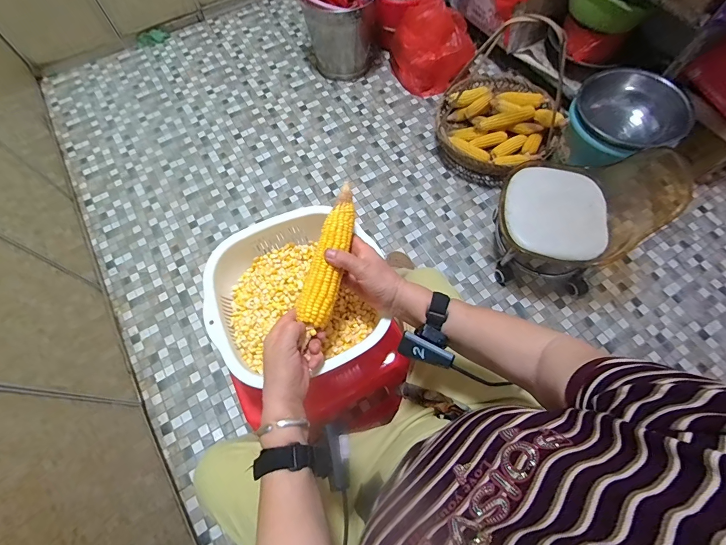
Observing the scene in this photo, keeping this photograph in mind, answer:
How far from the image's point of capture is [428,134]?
1415mm

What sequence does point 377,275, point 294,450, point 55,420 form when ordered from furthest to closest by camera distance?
point 55,420 → point 377,275 → point 294,450

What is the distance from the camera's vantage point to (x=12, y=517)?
1.682 feet

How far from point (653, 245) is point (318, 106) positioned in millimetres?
1321

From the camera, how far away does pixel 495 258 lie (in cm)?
119.4

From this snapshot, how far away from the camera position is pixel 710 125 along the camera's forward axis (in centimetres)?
108.7

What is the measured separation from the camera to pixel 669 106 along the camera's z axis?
3.411 feet

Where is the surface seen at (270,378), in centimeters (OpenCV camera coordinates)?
(-11.0, 12.6, 42.2)

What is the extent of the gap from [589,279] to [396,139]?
0.849m

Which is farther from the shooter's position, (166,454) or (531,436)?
(166,454)

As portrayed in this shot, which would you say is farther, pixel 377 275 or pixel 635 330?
pixel 635 330

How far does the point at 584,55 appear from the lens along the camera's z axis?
1.272 metres

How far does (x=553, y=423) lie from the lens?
0.300 m

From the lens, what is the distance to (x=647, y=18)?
1.109m

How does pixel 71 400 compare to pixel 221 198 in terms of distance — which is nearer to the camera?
pixel 71 400

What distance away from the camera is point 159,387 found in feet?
3.444

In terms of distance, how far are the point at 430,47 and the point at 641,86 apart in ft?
2.337

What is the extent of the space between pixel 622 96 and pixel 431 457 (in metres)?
1.241

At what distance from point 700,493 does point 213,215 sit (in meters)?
1.342

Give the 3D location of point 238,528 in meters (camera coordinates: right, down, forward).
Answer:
(-0.186, 0.381, 0.530)

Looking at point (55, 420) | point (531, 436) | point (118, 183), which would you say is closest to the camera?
point (531, 436)

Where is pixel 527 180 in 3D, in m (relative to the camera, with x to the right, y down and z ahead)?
(0.484, -0.272, 1.047)

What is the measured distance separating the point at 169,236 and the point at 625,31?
5.496 ft
